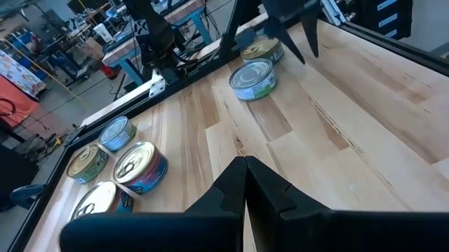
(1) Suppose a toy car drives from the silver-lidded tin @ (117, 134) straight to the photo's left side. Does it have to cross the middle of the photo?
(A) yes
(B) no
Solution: (B)
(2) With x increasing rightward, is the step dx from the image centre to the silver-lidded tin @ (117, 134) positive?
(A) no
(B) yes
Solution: (A)
